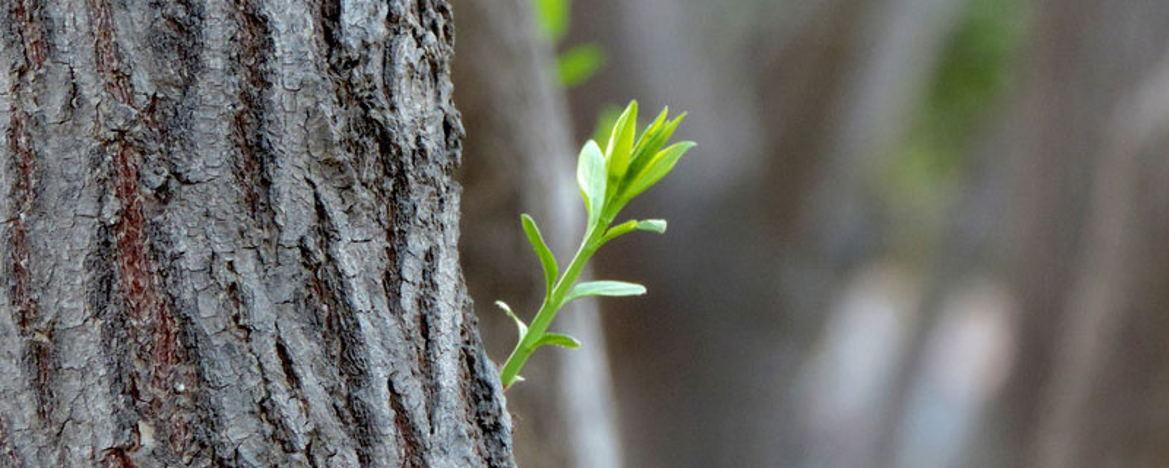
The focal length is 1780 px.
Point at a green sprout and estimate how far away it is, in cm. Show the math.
Pixel: (604, 206)
Endpoints: (507, 385), (662, 110)
Apparent span = √((662 - 507)² + (385 - 110)²) = 316 px
Real span ≈ 8.0 cm
Depth = focal length · real span / apparent span = 1780 · 8.0 / 316 = 45.1 cm
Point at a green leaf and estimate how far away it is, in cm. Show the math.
Pixel: (592, 180)
Endpoints: (589, 141), (595, 224)
Apparent span = √((595 - 589)² + (224 - 141)²) = 83 px
Real span ≈ 2.1 cm
Depth = focal length · real span / apparent span = 1780 · 2.1 / 83 = 45.0 cm
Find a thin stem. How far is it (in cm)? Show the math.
Pixel: (551, 306)
Endpoints: (503, 386), (604, 223)
Apparent span = √((604 - 503)² + (386 - 223)²) = 192 px
Real span ≈ 4.8 cm
Depth = focal length · real span / apparent span = 1780 · 4.8 / 192 = 44.5 cm
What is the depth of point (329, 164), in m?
0.427
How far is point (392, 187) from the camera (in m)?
0.435
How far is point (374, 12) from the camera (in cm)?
43.6
